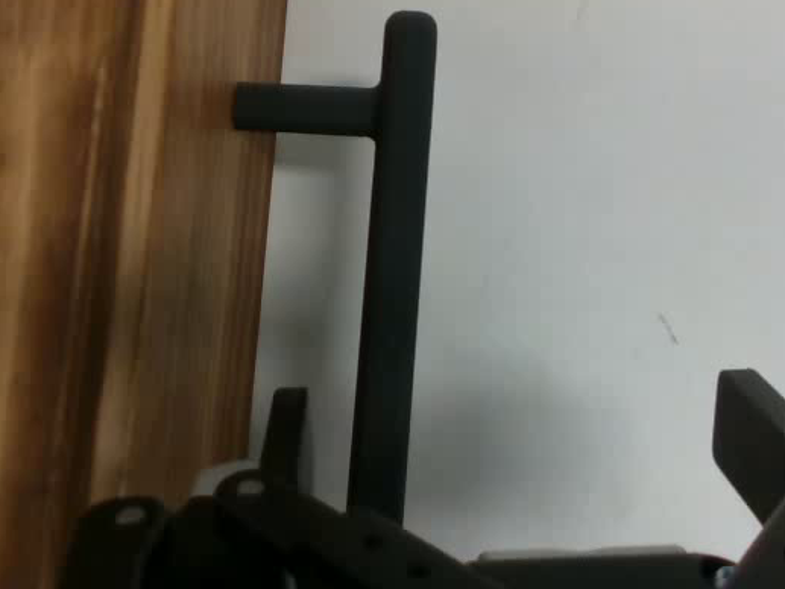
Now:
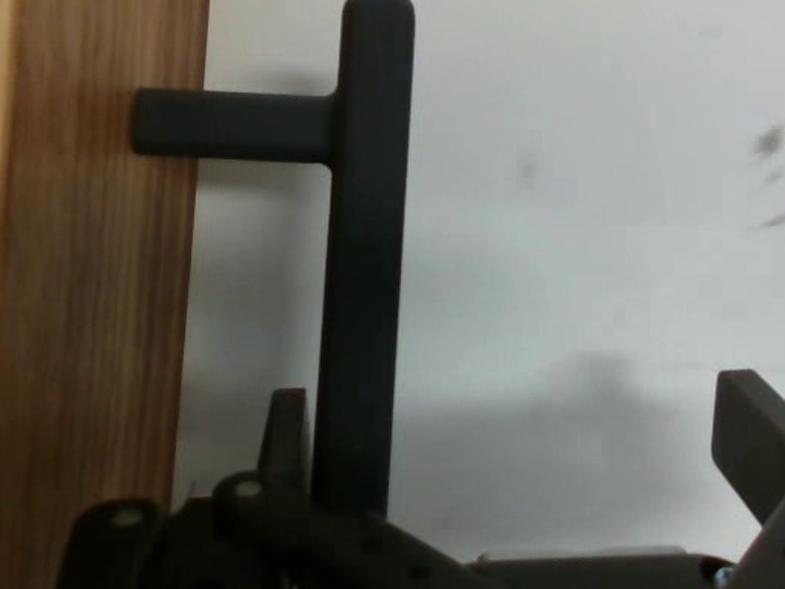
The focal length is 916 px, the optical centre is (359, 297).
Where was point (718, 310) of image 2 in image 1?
out of view
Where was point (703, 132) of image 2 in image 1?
out of view
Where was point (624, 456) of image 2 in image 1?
out of view
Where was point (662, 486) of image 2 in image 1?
out of view
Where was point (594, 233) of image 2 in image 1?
out of view
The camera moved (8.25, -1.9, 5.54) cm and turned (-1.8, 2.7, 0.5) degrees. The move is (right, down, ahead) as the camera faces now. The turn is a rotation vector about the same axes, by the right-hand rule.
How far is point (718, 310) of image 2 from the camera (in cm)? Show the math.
In image 1: out of view, so can't triangulate
Depth by eye ≈ 23.2 cm
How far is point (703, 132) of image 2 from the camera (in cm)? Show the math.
In image 1: out of view, so can't triangulate
Depth by eye ≈ 23.8 cm
